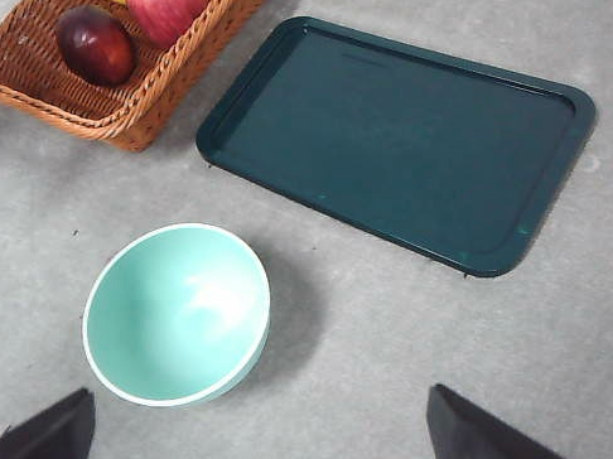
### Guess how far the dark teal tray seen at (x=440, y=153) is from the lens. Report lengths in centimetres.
roughly 41.6 centimetres

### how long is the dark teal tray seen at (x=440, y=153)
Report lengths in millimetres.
roughly 272 millimetres

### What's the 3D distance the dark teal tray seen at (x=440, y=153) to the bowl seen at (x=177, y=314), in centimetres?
roughly 22.5 centimetres

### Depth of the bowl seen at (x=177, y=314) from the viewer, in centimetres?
roughly 40.7 centimetres

